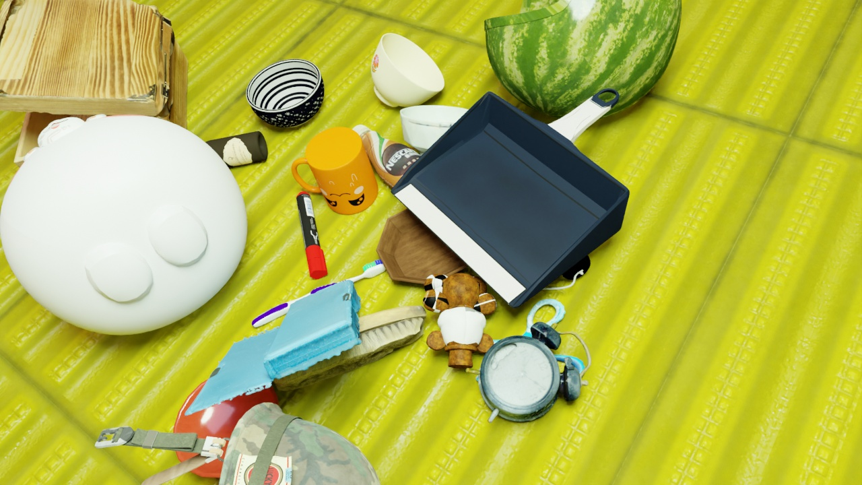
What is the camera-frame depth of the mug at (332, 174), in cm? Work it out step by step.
Edge pixels: (307, 144), (376, 198)
Actual size across the line of sight ≈ 12.1 cm
Size in the image = √((376 - 307)² + (198 - 144)²) = 88 px
Focal length ≈ 620 px
Depth = focal length × actual size / size in the image = 620 × 12.1 / 88 = 85.2 cm
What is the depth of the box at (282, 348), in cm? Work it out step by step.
Edge pixels: (185, 412), (359, 330)
Actual size across the line of sight ≈ 20.7 cm
Size in the image = √((359 - 185)² + (412 - 330)²) = 192 px
Depth = focal length × actual size / size in the image = 620 × 20.7 / 192 = 66.8 cm
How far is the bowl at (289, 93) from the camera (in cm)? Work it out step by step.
Edge pixels: (245, 93), (323, 93)
Actual size across the line of sight ≈ 12.4 cm
Size in the image = 323 - 245 = 78 px
Depth = focal length × actual size / size in the image = 620 × 12.4 / 78 = 98.6 cm
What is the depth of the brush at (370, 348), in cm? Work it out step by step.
Edge pixels: (274, 386), (425, 311)
Actual size across the line of sight ≈ 19.5 cm
Size in the image = √((425 - 274)² + (386 - 311)²) = 169 px
Depth = focal length × actual size / size in the image = 620 × 19.5 / 169 = 71.5 cm
